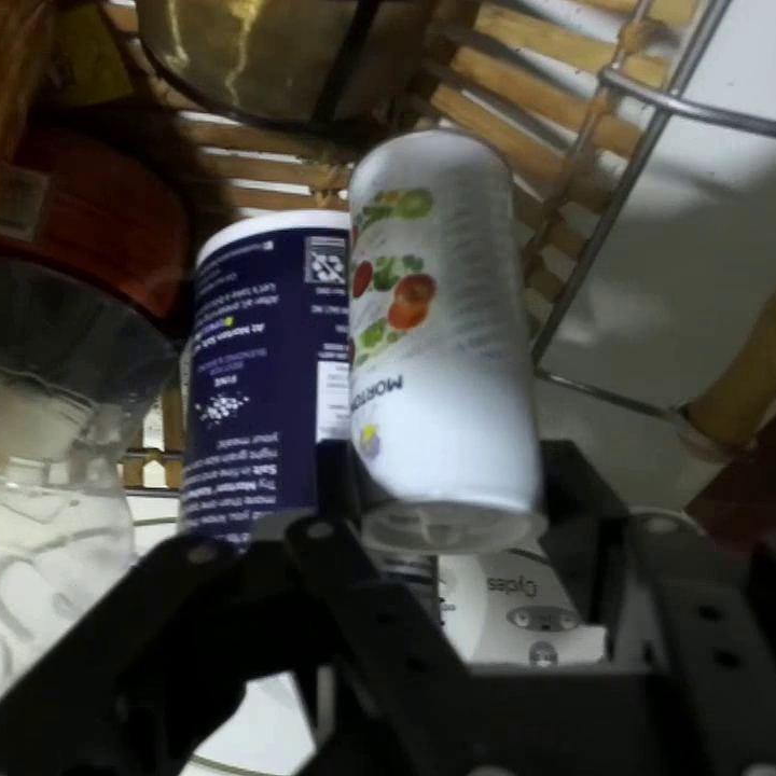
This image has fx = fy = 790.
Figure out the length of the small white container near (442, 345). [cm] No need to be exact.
10 centimetres
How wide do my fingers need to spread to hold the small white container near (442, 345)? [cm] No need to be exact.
4 centimetres
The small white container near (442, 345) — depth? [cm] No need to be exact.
16 centimetres
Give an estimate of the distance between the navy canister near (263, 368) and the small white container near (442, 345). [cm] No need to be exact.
9 centimetres
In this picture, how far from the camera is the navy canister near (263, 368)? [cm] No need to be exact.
24 centimetres
